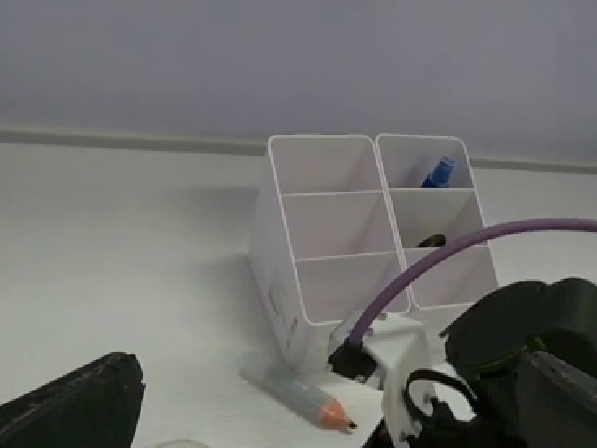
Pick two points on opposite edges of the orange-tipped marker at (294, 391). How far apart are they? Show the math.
Physical size ≈ 10.3 cm
Opposite edges: (247, 361), (353, 429)
Size in the image = √((353 − 247)² + (429 − 361)²) = 126 px
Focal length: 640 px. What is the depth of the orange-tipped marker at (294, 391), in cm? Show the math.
Distance from the camera = focal length × physical size / size in the image = 640 × 10.3 / 126 = 52.3 cm
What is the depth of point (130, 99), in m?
0.66
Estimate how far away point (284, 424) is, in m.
0.49
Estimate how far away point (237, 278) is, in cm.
57.7
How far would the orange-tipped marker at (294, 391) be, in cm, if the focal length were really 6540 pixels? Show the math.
Distance from the camera = focal length × physical size / size in the image = 6540 × 10.3 / 126 = 534.6 cm
